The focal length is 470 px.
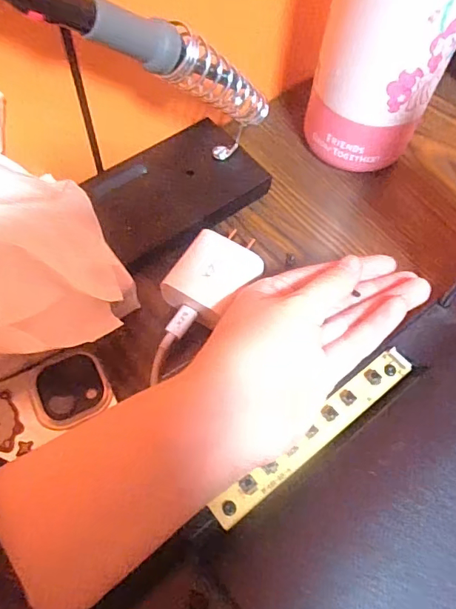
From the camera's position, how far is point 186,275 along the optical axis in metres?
0.252

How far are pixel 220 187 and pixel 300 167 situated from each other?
64 mm

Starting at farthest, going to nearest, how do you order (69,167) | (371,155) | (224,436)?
(371,155), (69,167), (224,436)

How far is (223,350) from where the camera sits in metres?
0.191

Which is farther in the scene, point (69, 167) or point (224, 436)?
point (69, 167)

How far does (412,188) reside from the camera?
0.329 meters

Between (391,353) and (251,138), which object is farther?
(251,138)

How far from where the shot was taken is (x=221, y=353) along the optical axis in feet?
0.624

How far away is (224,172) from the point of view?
305 mm

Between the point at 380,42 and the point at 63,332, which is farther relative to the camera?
the point at 380,42

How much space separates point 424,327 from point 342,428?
7.5 cm

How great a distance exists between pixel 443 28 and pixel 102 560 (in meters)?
0.280

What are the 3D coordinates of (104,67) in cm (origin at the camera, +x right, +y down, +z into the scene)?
(-6.4, -12.3, 24.6)

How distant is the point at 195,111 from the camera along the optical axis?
315mm

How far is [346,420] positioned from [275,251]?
0.112 meters

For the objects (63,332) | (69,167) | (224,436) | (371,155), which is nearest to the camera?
(224,436)

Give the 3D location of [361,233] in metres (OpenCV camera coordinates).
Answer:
(0.086, -0.046, 0.307)

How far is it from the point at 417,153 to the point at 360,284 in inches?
6.23

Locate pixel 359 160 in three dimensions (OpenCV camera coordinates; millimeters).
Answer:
(86, -94, 310)

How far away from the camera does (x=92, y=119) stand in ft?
0.866

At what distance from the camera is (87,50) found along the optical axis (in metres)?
0.233

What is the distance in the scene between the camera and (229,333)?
0.655ft

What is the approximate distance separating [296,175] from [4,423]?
231 millimetres
